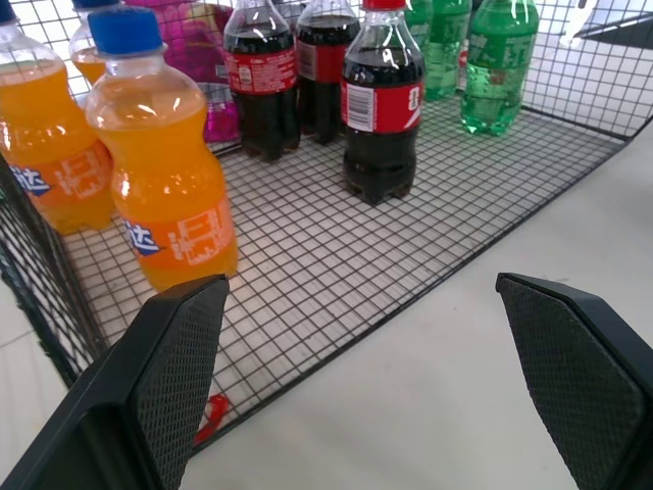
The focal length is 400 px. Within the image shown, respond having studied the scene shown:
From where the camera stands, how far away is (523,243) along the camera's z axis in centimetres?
28.3

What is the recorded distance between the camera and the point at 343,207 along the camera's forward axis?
1.068 ft

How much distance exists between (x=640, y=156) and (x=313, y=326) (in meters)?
0.361

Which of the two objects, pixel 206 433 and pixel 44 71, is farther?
pixel 44 71

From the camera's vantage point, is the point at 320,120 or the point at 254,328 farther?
the point at 320,120

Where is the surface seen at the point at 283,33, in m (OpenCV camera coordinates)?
(-0.033, -0.175, 0.319)

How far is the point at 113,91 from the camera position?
0.176 meters

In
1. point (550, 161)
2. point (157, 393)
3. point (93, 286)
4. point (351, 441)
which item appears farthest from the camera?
point (550, 161)

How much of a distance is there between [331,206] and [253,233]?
67 millimetres

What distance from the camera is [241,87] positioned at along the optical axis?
1.081 ft

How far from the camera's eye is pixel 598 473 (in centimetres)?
6.6

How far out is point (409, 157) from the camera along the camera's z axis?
0.305 metres

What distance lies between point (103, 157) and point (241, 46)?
0.443 feet

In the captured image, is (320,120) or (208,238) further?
(320,120)

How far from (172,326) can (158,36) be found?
15.9cm

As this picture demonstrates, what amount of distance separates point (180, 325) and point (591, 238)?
305 mm

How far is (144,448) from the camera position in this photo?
6.1cm

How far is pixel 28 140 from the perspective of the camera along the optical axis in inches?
9.89

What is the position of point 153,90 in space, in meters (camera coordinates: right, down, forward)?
(-0.078, -0.073, 0.182)

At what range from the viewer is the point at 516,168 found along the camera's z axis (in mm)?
362

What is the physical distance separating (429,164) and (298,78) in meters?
0.142

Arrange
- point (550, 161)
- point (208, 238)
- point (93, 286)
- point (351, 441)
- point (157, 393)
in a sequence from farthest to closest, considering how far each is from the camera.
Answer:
point (550, 161), point (93, 286), point (208, 238), point (351, 441), point (157, 393)

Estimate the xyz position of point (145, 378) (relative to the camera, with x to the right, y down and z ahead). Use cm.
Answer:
(-2.8, 2.0, 6.2)
